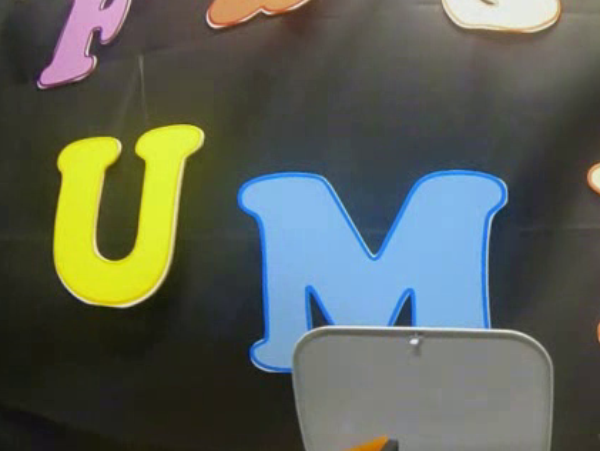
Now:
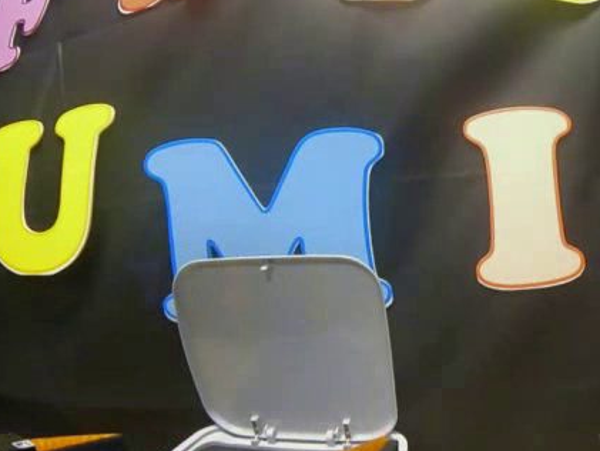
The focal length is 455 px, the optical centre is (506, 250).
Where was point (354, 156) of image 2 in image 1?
[474, 202]
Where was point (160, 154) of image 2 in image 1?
[256, 187]
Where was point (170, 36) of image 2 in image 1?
[265, 56]
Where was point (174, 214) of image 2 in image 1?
[270, 254]
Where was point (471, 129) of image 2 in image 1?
[596, 177]
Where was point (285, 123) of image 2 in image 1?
[397, 161]
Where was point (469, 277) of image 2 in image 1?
[590, 337]
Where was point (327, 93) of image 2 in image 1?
[442, 130]
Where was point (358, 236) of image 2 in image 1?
[475, 290]
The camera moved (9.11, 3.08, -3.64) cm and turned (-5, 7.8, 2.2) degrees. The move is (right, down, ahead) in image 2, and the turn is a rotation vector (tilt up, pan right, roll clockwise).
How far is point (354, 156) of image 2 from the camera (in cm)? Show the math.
In image 1: (474, 202)
Lens distortion: too large to triangulate
Depth by eye ≈ 59.6 cm
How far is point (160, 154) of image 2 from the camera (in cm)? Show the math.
In image 1: (256, 187)
Lens distortion: too large to triangulate
Depth by eye ≈ 50.6 cm
